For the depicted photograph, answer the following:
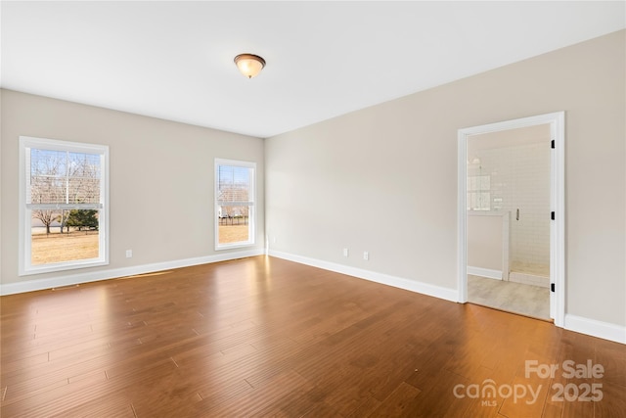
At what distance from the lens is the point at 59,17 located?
2217 mm

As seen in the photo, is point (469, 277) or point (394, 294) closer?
point (394, 294)

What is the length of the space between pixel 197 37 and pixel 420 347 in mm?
3358

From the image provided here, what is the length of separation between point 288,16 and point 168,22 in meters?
1.00

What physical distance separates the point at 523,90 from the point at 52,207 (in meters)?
6.22

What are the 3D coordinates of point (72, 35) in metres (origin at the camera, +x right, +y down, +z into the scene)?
(-2.14, -1.54, 2.45)

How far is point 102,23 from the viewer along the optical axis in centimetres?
228

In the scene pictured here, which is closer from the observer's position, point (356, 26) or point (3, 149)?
point (356, 26)

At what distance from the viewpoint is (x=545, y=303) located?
10.9 feet

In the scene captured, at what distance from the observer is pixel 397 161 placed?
3.97m

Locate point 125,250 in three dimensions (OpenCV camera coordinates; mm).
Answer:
(-3104, 681, 4559)

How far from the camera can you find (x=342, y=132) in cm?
473

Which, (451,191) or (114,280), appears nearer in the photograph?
(451,191)

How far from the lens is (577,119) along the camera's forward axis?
102 inches

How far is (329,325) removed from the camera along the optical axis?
2.75 meters

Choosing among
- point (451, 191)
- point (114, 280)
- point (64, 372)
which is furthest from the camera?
point (114, 280)

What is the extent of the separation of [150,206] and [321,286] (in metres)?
3.29

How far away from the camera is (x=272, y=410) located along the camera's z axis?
1.62m

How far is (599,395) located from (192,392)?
8.58 ft

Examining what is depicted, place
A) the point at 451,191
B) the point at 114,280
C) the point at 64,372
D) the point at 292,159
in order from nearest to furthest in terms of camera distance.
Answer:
the point at 64,372, the point at 451,191, the point at 114,280, the point at 292,159

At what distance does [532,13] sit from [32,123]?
5847 millimetres

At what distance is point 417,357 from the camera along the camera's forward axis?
2.17m

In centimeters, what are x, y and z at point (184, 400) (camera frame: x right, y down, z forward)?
(-80, 119, 170)
